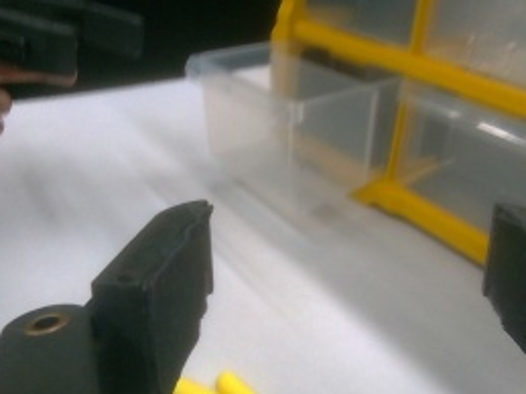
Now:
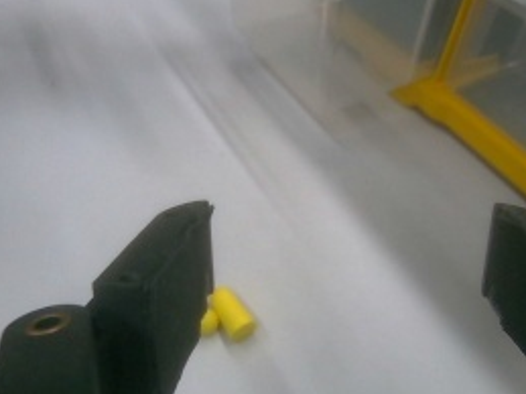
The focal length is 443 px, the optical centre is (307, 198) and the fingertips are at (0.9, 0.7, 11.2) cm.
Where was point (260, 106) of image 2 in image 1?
[240, 218]
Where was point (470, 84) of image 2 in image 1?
[416, 180]
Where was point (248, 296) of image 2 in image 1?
[250, 379]
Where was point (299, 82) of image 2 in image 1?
[272, 193]
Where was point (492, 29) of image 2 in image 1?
[425, 135]
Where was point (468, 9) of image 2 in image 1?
[403, 122]
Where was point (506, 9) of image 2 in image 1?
[432, 119]
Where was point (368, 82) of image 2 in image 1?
[329, 187]
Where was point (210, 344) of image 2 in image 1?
out of view
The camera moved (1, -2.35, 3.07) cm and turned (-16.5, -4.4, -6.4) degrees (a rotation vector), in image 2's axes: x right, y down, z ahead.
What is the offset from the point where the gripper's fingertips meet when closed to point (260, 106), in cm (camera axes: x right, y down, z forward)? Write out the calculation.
Match in image 1: (240, 218)
Lens distortion: small
Without the rotation = (240, 218) rotated by (16.5, 4.4, 6.4) degrees = (279, 83)
Shift in y = 83 − 106 = -23 px
Pixels from centre = 83 − 198 = -115 px
Depth = (focal length × move down − pixels from centre × move ahead) / shift = (443 × (-2.35) − (-115) × 3.07) / (-23) = (-1041.05 − (-353.05)) / (-23) = -688 / (-23) = 29.9 cm
Right of the camera = (x − centre x) × depth / focal length = (260 − 307) × 29.9 / 443 = -3.2 cm
Down from the camera = (y − centre y) × depth / focal length = (106 − 198) × 29.9 / 443 = -6.2 cm
Offset = (right, down, depth) − fingertips = (-3.2, -6.2, 29.9) − (0.9, 0.7, 11.2) = (-4.1, -6.9, 18.7) cm
Is that point where the fingertips would close? no
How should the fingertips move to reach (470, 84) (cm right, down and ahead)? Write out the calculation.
Match in image 1: (416, 180)
Lens distortion: small
Without the rotation = (416, 180) rotated by (16.5, 4.4, 6.4) degrees = (469, 61)
Shift in y = 61 − 84 = -23 px
Pixels from centre = 61 − 198 = -137 px
Depth = (focal length × move down − pixels from centre × move ahead) / shift = (443 × (-2.35) − (-137) × 3.07) / (-23) = (-1041.05 − (-420.59)) / (-23) = -620.46 / (-23) = 27.0 cm
Right of the camera = (x − centre x) × depth / focal length = (470 − 307) × 27.0 / 443 = 9.9 cm
Down from the camera = (y − centre y) × depth / focal length = (84 − 198) × 27.0 / 443 = -6.9 cm
Offset = (right, down, depth) − fingertips = (9.9, -6.9, 27.0) − (0.9, 0.7, 11.2) = (9.0, -7.6, 15.8) cm
Is that point where the fingertips would close? no
